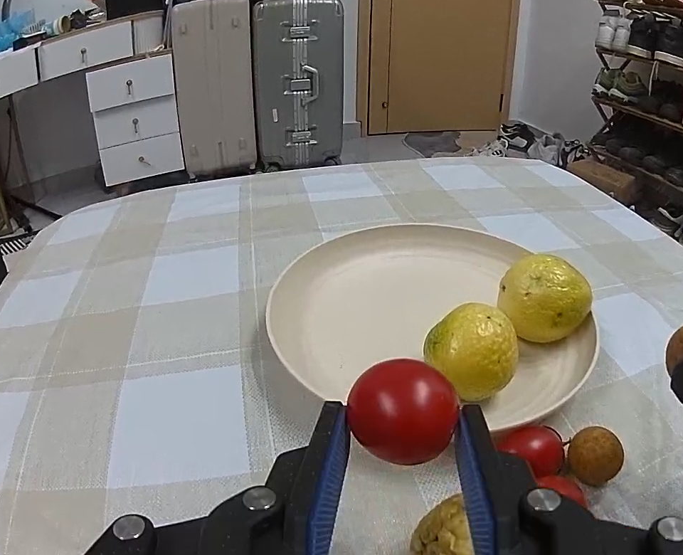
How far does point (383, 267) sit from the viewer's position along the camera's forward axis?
0.343 metres

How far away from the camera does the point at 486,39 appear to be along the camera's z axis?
2821 millimetres

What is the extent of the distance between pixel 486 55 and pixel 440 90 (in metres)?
0.486

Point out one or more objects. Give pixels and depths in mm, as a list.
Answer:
- plate (342,312): 305 mm
- checked table (129,312): 333 mm

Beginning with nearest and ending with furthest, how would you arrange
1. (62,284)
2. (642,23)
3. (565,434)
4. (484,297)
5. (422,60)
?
(565,434), (484,297), (62,284), (642,23), (422,60)

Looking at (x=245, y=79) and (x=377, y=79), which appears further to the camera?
(x=377, y=79)

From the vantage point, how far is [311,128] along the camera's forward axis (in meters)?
2.022

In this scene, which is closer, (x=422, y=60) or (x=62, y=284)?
(x=62, y=284)

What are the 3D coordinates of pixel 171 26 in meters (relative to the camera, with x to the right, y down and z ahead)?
(-0.781, -1.099, 1.598)

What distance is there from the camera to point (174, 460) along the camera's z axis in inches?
8.56

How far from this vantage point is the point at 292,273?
31.7 centimetres

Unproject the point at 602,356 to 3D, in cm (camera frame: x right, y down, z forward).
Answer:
(16.3, 4.8, 23.7)

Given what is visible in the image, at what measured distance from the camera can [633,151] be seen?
65.42 inches

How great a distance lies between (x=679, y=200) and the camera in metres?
1.428

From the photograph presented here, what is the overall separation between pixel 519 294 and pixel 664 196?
73.28 inches

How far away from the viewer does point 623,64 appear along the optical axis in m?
1.754

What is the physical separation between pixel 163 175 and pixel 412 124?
1.875 meters

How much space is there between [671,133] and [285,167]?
1884 millimetres
